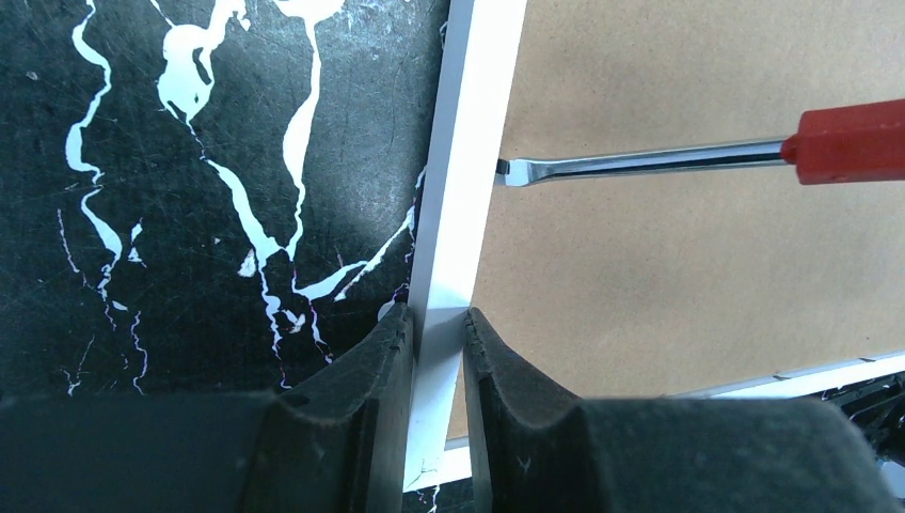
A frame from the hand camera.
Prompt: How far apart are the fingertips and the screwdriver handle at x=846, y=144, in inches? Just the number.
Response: 4.3

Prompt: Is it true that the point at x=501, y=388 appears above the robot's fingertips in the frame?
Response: no

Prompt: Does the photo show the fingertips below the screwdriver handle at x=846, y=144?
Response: yes

